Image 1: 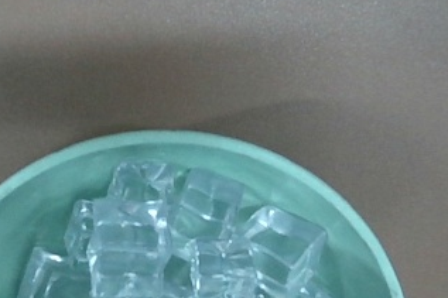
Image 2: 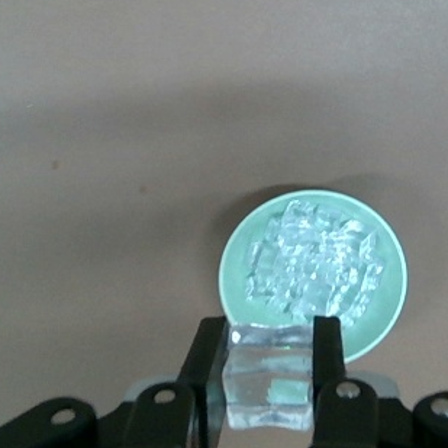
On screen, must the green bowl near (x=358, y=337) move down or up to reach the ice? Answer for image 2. up
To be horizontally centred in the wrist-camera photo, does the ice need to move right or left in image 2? left
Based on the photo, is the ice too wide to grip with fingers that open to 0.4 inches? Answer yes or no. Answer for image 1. yes
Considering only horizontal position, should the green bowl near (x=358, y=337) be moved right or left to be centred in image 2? left
